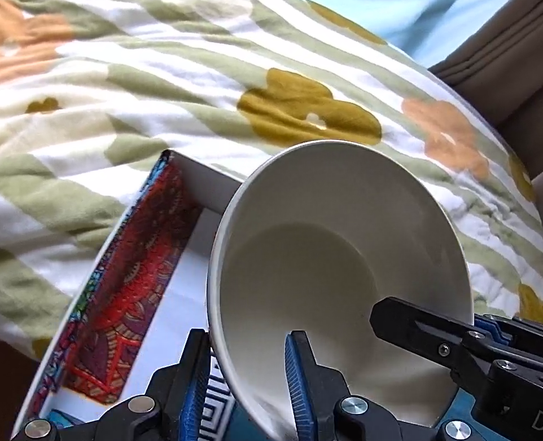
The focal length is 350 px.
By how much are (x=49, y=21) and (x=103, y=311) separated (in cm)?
66.1

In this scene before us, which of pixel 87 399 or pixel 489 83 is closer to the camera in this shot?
pixel 87 399

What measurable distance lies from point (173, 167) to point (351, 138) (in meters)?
0.50

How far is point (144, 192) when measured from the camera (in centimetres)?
17.4

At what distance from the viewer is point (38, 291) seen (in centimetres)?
32.9

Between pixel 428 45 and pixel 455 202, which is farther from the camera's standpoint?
pixel 428 45

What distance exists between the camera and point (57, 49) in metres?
0.49

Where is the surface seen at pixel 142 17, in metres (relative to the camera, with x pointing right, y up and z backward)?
(-0.254, 0.426, -0.592)

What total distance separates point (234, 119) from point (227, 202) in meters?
0.34

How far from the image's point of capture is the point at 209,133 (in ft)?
1.66

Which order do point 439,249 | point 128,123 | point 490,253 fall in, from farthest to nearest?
point 490,253 > point 128,123 > point 439,249

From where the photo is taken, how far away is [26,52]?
1.536 ft

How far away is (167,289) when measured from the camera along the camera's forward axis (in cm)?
19.8

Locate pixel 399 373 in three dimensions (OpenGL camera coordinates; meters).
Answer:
(0.057, -0.065, -0.134)

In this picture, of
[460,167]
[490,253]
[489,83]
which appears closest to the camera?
[490,253]

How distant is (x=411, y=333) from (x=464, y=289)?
33mm

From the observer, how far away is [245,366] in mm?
127

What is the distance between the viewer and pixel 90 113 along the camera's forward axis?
1.405ft

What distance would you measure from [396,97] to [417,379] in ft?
2.59

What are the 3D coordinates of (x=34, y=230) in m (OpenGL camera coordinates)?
(-0.269, -0.006, -0.331)

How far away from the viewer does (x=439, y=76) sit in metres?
1.06

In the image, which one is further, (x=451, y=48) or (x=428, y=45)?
(x=428, y=45)

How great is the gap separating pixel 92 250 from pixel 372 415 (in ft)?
1.22
